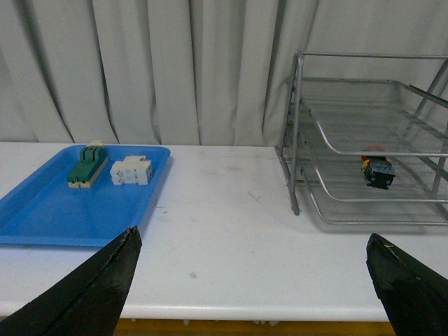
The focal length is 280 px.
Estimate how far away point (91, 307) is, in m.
0.071
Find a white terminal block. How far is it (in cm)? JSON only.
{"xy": [131, 172], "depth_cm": 56.7}
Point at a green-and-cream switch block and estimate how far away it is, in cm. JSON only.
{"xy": [87, 166], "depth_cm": 59.1}
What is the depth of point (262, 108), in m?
0.674
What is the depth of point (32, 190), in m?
0.548
